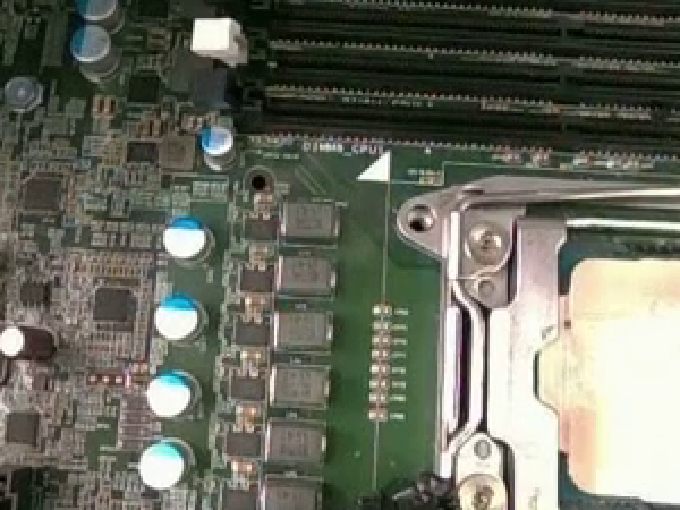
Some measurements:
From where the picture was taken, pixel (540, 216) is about 17.6 cm away.
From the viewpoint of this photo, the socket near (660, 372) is 16.7 cm away.
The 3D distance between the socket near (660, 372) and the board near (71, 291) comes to 11.3 cm.
